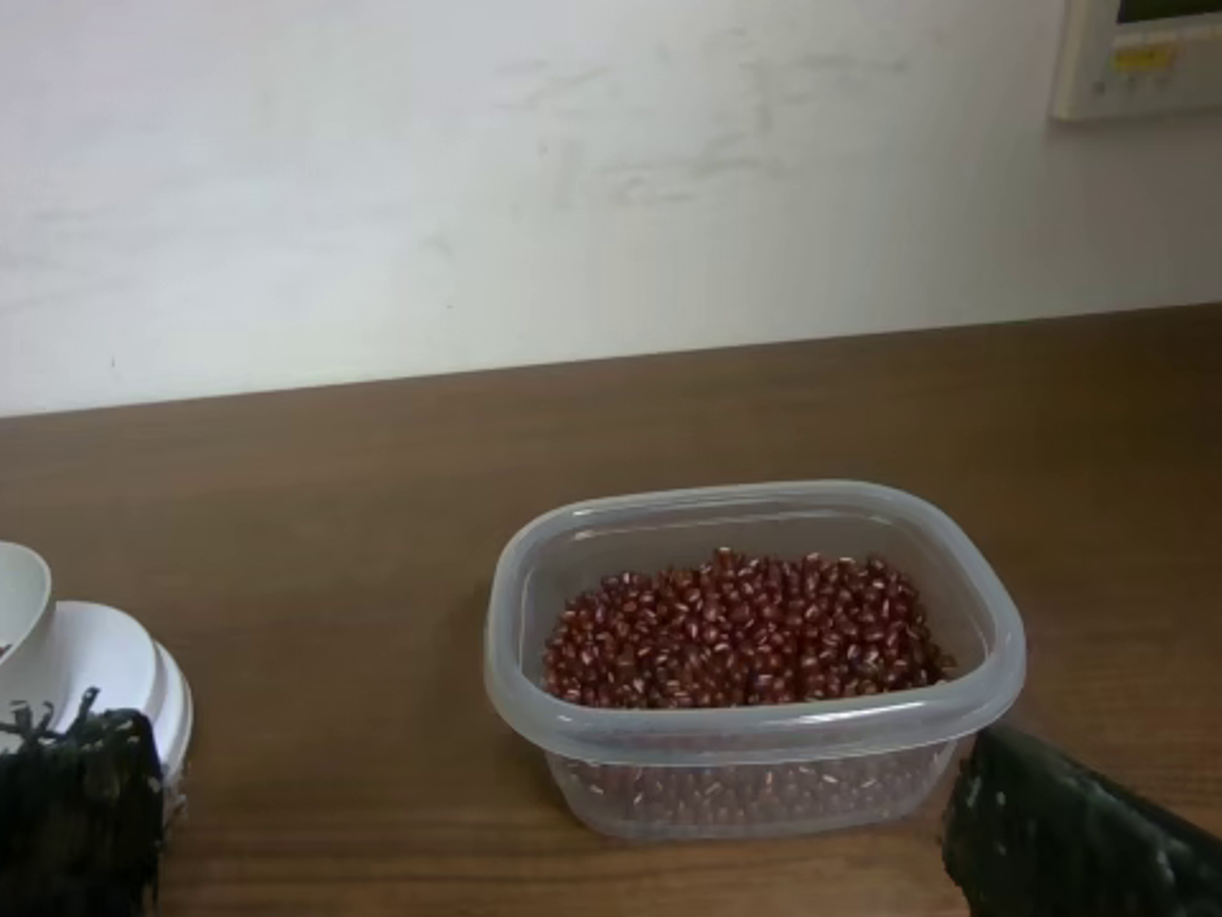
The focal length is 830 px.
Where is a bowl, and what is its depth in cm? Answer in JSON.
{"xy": [821, 765], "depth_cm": 24.1}
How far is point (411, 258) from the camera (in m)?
0.588
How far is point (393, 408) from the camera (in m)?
0.588
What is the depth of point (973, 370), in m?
0.551
